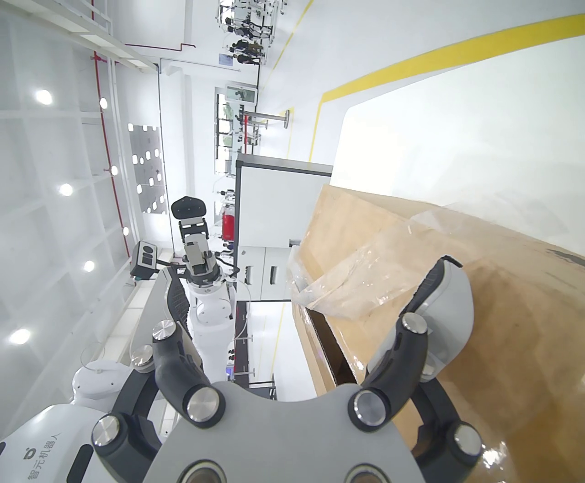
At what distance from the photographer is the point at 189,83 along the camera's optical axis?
462.6 cm

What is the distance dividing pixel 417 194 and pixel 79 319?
590.3 centimetres

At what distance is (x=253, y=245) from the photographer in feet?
3.255

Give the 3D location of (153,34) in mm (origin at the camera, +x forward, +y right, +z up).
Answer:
(4079, -2760, 4232)

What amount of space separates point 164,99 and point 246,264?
18.276ft

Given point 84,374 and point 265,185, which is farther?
point 265,185

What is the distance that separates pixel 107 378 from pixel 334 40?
9.475 feet

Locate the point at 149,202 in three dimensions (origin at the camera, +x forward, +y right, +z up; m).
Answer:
(5.788, -3.715, 1.074)

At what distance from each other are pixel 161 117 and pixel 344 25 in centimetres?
462.6

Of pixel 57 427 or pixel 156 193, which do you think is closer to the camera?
pixel 57 427

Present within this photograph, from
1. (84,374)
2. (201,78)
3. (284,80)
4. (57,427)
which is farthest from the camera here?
(201,78)

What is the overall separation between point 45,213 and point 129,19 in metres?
4.053

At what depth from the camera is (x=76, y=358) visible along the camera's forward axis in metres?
3.975

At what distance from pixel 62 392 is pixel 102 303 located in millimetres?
1682

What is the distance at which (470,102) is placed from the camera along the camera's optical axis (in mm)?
267

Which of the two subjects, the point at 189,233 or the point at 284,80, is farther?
the point at 284,80

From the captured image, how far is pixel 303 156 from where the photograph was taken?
101.05 inches

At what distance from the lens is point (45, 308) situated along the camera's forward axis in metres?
3.461

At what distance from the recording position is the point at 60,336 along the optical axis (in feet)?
12.143

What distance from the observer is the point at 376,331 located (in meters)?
0.168

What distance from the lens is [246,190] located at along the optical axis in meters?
0.883

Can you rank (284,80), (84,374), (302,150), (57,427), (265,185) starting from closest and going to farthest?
1. (57,427)
2. (84,374)
3. (265,185)
4. (302,150)
5. (284,80)

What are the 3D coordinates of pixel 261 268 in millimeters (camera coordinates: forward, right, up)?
(1052, -137, -124)
